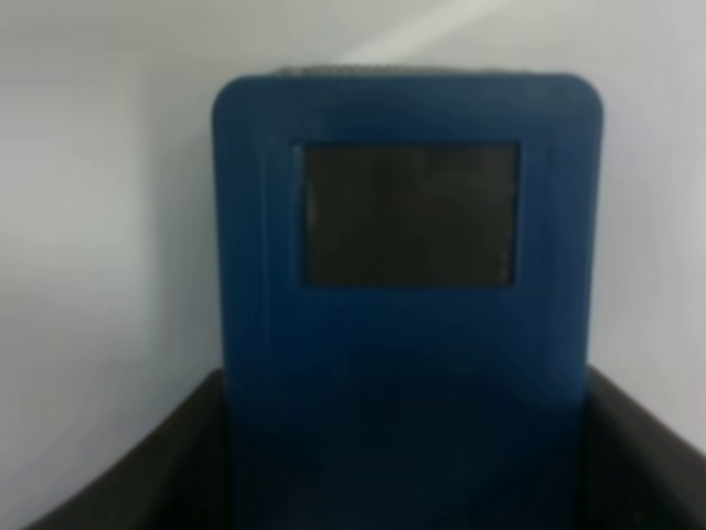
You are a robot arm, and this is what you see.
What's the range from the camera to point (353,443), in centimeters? 10.0 cm from the camera.
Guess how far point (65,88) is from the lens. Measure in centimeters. 13.0 cm from the camera.
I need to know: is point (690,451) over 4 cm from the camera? Yes
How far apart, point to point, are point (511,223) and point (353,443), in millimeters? Straight line: 40 mm.
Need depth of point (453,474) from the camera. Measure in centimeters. That's 10.1 cm.
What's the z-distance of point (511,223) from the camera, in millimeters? That's 95 mm.
